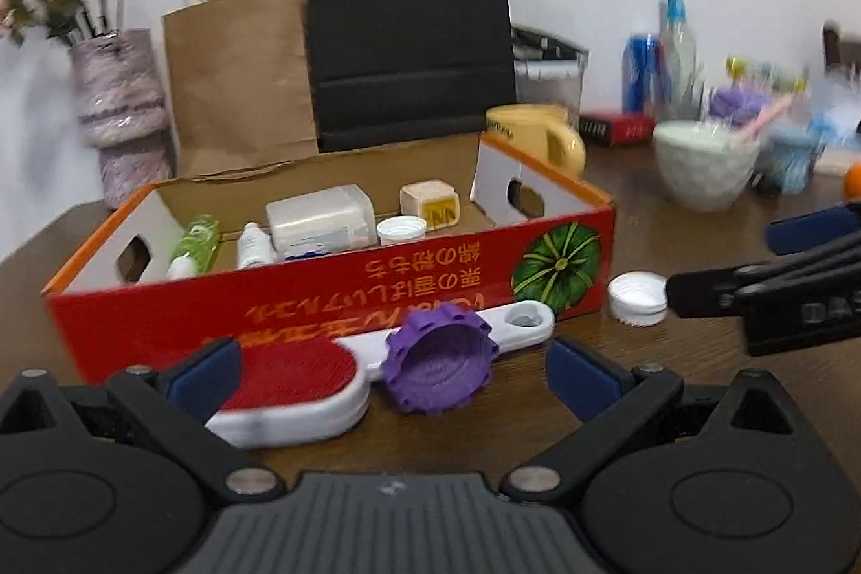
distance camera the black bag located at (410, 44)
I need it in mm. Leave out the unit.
575
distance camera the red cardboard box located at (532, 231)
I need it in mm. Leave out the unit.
252
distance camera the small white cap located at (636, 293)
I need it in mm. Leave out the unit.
271
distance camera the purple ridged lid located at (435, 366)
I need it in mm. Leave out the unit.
219
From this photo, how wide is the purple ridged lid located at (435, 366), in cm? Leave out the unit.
5.4
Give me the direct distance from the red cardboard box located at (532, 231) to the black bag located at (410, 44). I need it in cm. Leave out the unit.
39.7
